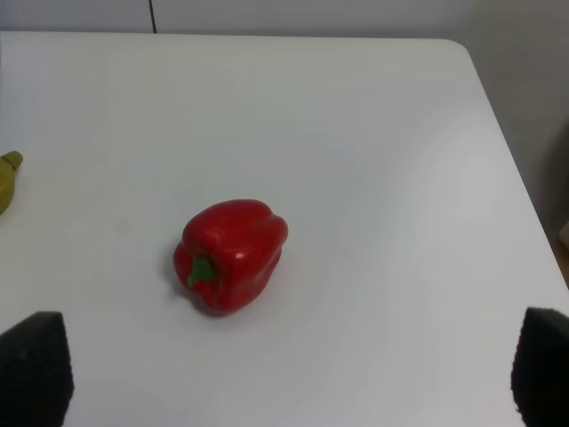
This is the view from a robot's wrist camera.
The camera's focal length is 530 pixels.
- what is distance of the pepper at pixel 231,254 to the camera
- About 14.6 inches.
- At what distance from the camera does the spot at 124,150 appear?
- About 21.4 inches.
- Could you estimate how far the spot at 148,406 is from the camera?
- About 14.6 inches.
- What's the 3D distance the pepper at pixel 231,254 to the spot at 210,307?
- About 2.0 inches.
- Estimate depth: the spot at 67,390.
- About 4.6 inches.
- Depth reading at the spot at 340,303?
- About 16.8 inches.
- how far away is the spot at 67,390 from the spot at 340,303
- About 12.8 inches.
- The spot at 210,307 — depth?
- About 15.7 inches.
